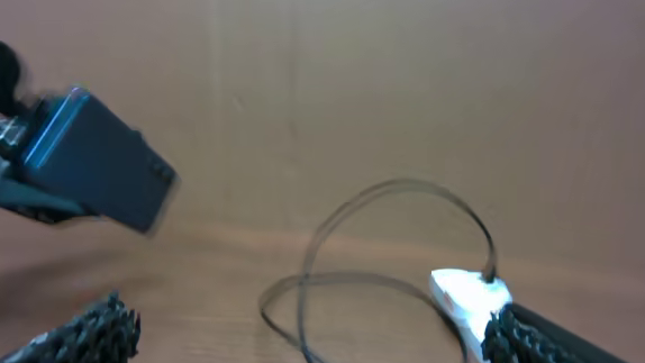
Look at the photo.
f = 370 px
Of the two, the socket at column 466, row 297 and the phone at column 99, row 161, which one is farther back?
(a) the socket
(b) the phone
(a)
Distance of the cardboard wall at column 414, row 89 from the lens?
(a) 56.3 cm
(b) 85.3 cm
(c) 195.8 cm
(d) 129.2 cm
(a)
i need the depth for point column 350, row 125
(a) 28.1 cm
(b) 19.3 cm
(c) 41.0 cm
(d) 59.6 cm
(d)
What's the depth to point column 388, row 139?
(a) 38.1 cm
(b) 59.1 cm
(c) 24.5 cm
(b)
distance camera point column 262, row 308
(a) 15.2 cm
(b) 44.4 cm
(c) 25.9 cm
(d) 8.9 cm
(b)
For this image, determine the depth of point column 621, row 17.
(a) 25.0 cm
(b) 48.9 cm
(b)
